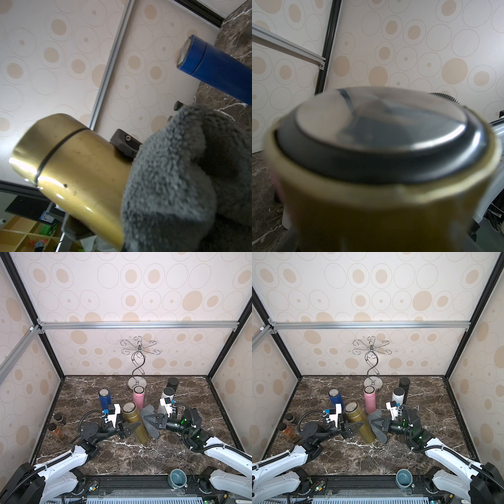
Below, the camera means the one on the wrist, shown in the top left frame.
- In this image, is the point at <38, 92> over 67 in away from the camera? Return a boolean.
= false
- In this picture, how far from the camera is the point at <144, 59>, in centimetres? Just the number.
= 66.7
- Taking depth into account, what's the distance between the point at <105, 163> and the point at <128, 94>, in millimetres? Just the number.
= 600
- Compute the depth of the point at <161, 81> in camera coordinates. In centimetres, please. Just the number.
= 67.9
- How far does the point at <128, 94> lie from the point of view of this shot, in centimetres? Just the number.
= 69.5
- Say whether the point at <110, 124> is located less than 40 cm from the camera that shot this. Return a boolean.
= false
